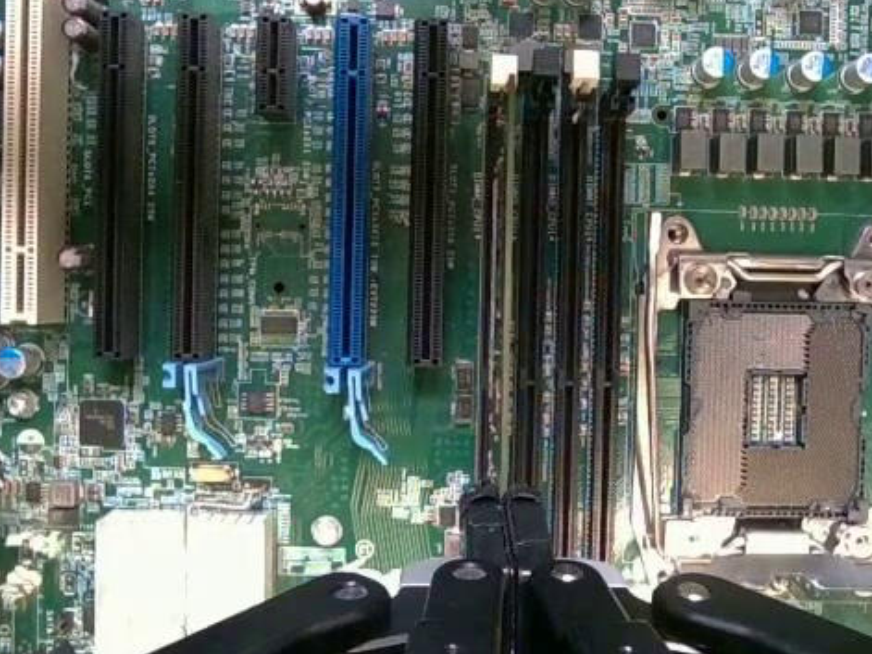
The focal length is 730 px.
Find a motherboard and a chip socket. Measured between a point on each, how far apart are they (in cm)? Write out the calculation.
Motherboard: at (373, 195), depth ≈ 19.6 cm
Chip socket: at (774, 371), depth ≈ 19.7 cm
Offset across the image ≈ 11.9 cm
Depth offset = 19.7 − 19.6 = 0.1 cm
Total distance = √(offset across the image² + depth offset²) = √(11.9² + 0.1²) = 11.9 cm
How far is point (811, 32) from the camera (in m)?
0.20
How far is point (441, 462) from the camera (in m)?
0.20
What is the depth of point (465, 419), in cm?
19.7
